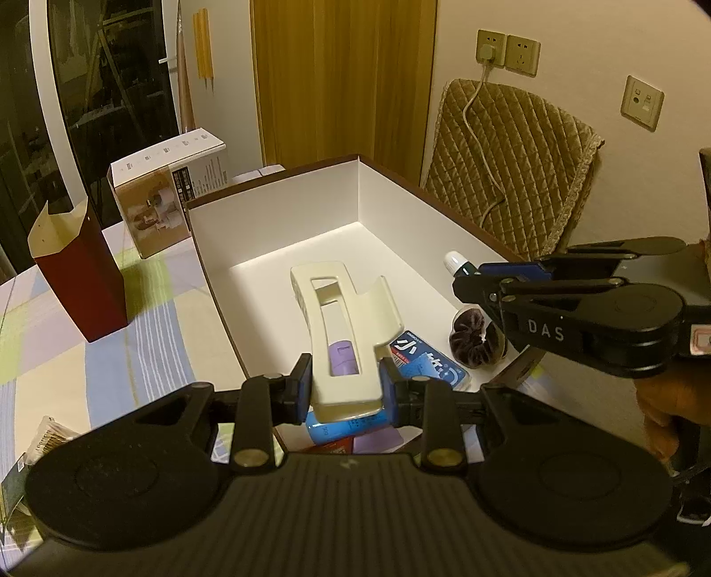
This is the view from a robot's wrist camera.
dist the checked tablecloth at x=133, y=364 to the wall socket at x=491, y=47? Measured point to point, the checked tablecloth at x=133, y=364 and the wall socket at x=491, y=47 are 91.3 centimeters apart.
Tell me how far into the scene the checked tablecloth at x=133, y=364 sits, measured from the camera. In this image, the depth of the checked tablecloth at x=133, y=364 is roughly 32.0 centimeters.
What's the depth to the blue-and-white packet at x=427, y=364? Judging by eye, the blue-and-white packet at x=427, y=364 is 29.2 centimeters from the camera.
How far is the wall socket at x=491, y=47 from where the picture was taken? The camera sees the wall socket at x=491, y=47 at a depth of 58.0 centimeters.
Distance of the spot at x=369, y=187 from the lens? The depth of the spot at x=369, y=187 is 44.9 centimeters.
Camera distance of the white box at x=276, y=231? In this image, the depth of the white box at x=276, y=231 is roughly 44.2 centimeters.
